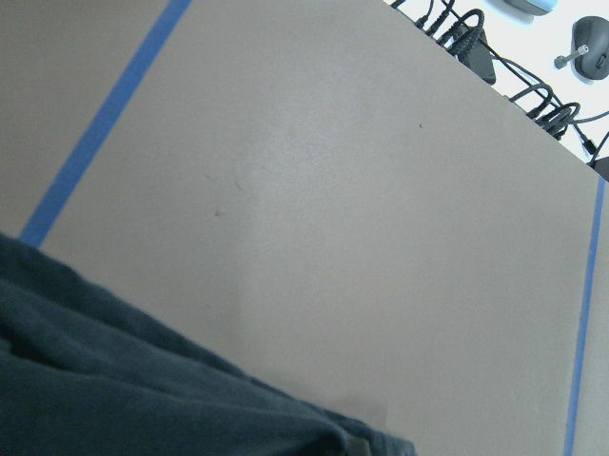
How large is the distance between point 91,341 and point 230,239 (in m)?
0.09

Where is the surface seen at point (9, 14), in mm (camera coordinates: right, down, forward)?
(-145, -104, 214)

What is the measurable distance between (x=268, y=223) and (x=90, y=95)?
115 millimetres

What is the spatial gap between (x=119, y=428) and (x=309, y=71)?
233 millimetres

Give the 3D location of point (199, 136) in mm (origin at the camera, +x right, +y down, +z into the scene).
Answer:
(-60, -51, 249)

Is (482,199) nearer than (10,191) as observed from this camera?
No

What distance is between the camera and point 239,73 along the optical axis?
0.27 meters

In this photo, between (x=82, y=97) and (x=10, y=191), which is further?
(x=82, y=97)

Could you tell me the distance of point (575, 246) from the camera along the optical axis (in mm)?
398

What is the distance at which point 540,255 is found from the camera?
373mm

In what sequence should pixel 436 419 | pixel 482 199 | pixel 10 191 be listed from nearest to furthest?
pixel 10 191 → pixel 436 419 → pixel 482 199

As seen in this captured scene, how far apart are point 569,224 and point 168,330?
36.1 cm

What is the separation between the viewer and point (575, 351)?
0.37 m

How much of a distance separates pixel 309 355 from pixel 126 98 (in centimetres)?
17.5

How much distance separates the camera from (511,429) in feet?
1.05

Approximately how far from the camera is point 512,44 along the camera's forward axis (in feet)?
1.93

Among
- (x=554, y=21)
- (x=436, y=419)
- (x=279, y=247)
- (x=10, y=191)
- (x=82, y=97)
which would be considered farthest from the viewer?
(x=554, y=21)

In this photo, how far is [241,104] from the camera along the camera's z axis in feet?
0.87

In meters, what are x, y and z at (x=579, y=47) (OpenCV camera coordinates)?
(0.405, -0.267, 0.649)

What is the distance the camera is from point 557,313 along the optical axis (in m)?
0.37

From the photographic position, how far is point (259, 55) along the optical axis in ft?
0.91

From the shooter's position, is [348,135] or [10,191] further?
[348,135]

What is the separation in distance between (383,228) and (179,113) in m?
0.15
